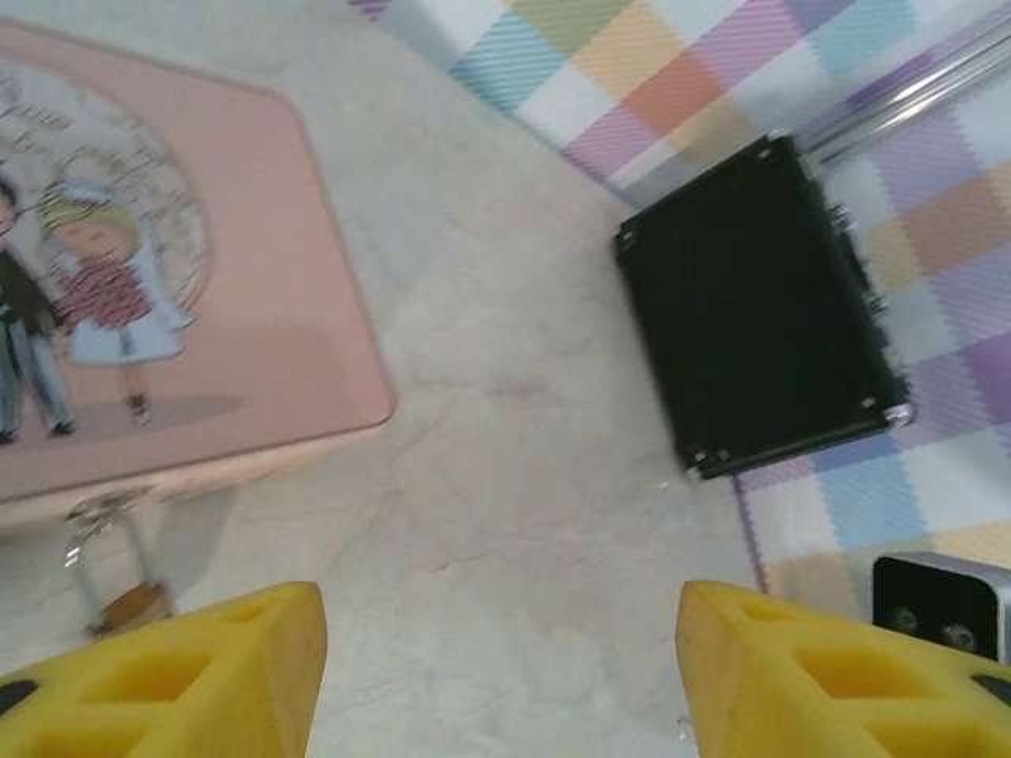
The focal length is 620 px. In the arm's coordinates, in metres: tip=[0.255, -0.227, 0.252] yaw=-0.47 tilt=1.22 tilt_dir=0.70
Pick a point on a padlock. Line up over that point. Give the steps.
Padlock: at (146, 604)
Where the gripper would land: (44, 723)
Offset right in the image ≈ 0.014 m
Offset up in the image ≈ 0.041 m
Image right, in the arm's axes = (cos(yaw), sin(yaw)) = (cos(-0.47), sin(-0.47)) = (0.892, -0.453)
Image up, in the arm's axes = (-sin(yaw), cos(yaw)) = (0.453, 0.892)
Move = offset right * image right + offset up * image up = 0.014 * (0.892, -0.453) + 0.041 * (0.453, 0.892) = (0.031, 0.030) m
New position = tip + move = (0.255, -0.227) + (0.031, 0.030) = (0.286, -0.197) m
Distance to move = sqrt(0.031^2 + 0.030^2) = 0.043 m
Lined up to begin with (within 0.02 m)? 0.043 >= 0.02, so no
